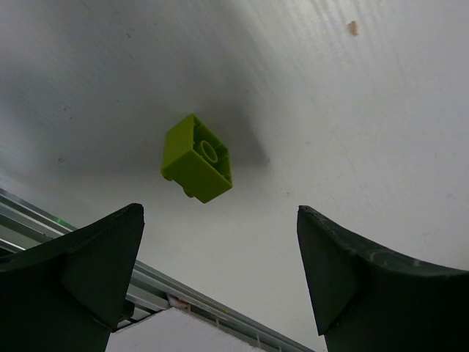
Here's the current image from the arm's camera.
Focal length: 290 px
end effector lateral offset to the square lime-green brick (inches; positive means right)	-0.4
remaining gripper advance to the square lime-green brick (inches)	0.3
